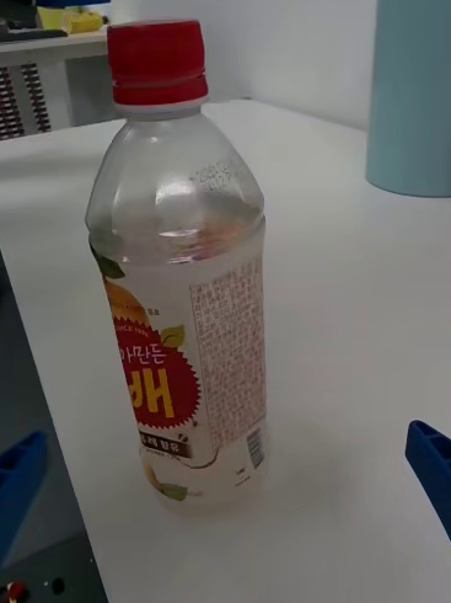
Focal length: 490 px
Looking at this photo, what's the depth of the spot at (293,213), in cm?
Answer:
54.1 centimeters, roughly.
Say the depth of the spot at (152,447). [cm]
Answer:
Looks like 22.1 centimeters.
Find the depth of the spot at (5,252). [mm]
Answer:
Close to 499 millimeters.
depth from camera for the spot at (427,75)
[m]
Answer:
Around 0.493 meters.
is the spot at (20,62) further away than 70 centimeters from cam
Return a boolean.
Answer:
True
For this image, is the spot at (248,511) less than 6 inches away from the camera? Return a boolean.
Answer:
False
